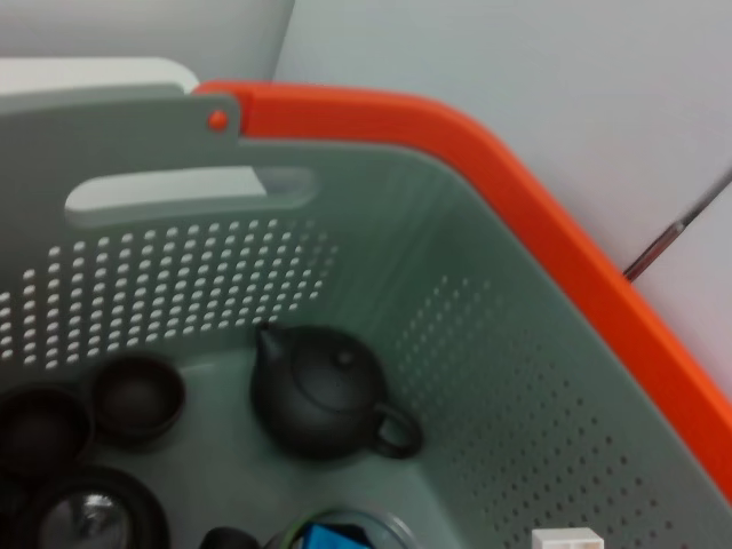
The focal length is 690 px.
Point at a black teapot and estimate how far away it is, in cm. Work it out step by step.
Position in the image: (318, 383)
Opposite edges: (334, 457), (340, 332)
Size in the image = sqrt((340 - 334)^2 + (457 - 332)^2) = 125 px
Real size: about 7.2 cm
Depth = focal length * real size / size in the image = 690 * 7.2 / 125 = 39.7 cm
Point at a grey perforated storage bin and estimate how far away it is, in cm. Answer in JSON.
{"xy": [384, 246], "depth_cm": 38.7}
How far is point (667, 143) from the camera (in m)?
0.30
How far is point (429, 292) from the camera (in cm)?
38.5
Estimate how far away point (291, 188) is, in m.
0.35
